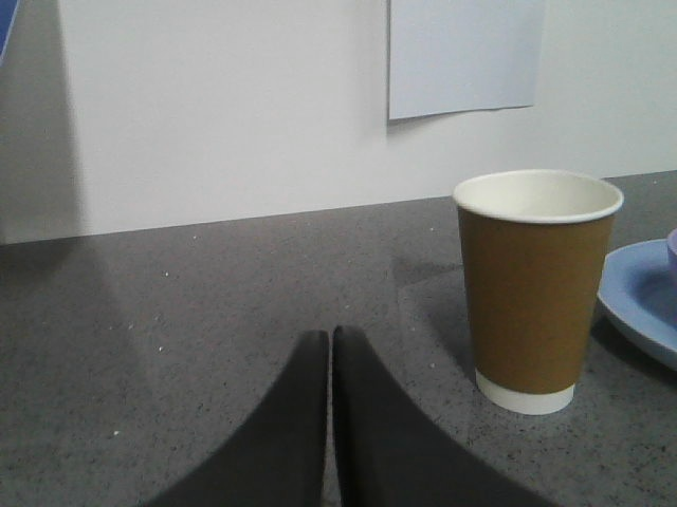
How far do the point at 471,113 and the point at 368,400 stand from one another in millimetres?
644

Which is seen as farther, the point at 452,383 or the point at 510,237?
the point at 452,383

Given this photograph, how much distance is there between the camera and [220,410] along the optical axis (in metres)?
0.336

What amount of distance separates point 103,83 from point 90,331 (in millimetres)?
314

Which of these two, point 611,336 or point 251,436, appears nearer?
point 251,436

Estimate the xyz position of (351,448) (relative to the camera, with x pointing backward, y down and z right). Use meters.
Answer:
(-0.078, 0.033, 0.004)

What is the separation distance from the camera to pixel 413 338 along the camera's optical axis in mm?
399

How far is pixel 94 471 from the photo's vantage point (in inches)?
11.61

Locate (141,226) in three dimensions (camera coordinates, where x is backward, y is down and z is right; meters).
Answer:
(-0.680, -0.005, -0.244)

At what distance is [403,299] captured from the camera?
459 millimetres

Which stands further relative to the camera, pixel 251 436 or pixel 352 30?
pixel 352 30

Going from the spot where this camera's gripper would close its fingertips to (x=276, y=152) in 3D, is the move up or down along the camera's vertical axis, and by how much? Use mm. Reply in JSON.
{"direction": "up", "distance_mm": 130}

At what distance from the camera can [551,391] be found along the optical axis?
304 mm

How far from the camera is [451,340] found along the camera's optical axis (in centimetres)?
39.4

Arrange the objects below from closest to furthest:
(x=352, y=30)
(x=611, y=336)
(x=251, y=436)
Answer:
(x=251, y=436), (x=611, y=336), (x=352, y=30)

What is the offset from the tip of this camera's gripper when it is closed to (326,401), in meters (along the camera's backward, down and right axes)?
(0.030, 0.000, -0.001)

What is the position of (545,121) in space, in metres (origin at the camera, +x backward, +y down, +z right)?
(-0.693, -0.144, 0.287)

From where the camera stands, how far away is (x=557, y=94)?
0.683 m

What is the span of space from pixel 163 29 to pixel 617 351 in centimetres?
55.6

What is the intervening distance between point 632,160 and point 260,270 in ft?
1.785

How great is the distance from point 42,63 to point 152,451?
0.488m

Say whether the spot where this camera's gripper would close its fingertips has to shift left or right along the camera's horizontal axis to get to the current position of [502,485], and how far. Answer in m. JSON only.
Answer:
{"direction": "right", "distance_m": 0.020}

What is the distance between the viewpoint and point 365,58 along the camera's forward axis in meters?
0.640

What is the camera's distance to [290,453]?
0.069 meters

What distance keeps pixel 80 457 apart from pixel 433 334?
251 millimetres

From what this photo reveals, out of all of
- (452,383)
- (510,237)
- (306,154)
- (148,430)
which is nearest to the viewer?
(510,237)

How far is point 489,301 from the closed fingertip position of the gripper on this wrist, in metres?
0.203
